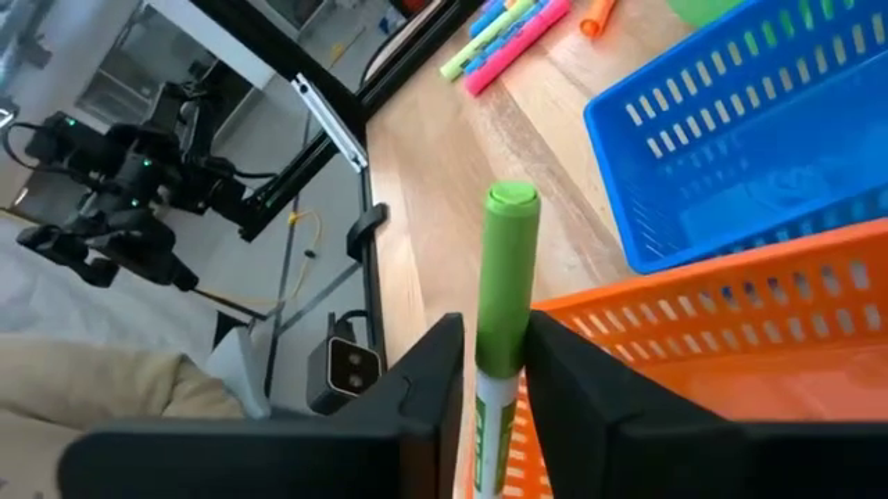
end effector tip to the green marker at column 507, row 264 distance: 1.1 inches.
